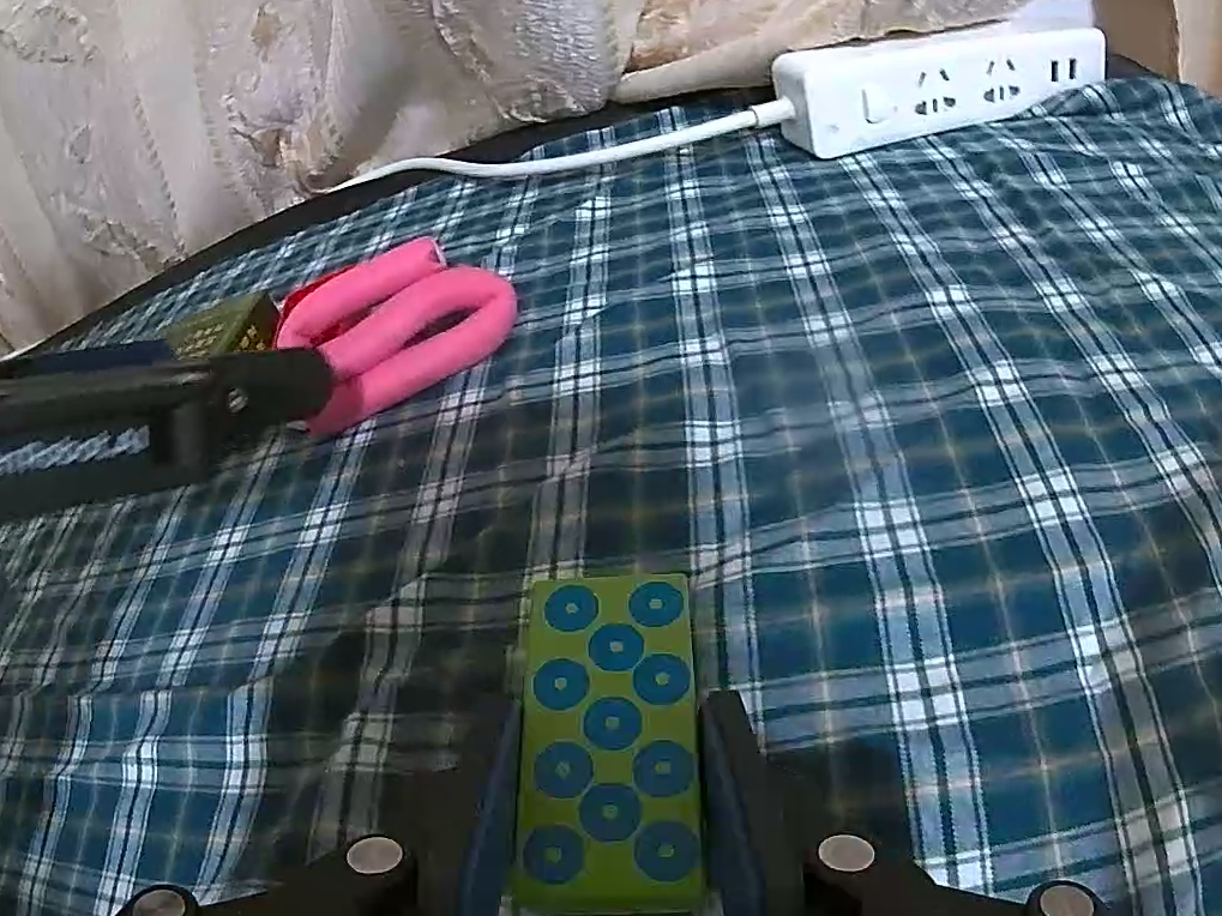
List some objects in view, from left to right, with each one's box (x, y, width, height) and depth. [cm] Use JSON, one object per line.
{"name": "pink foam-handled object", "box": [276, 239, 241, 197], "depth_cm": 22.0}
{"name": "white power strip", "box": [772, 10, 334, 148], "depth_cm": 26.4}

